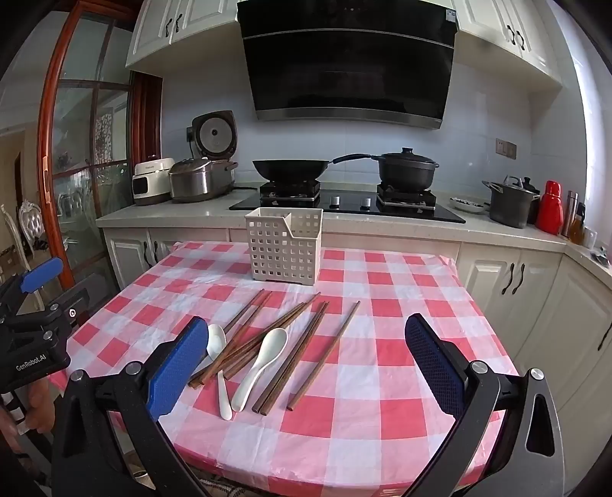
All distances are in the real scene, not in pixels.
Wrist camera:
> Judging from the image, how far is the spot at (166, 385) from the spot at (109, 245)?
122.7 centimeters
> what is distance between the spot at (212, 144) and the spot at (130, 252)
69.1 centimeters
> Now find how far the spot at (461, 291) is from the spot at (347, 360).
33.4 centimeters
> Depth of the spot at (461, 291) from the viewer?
45.2 centimeters
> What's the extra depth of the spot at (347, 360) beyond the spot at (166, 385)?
24.4 centimeters
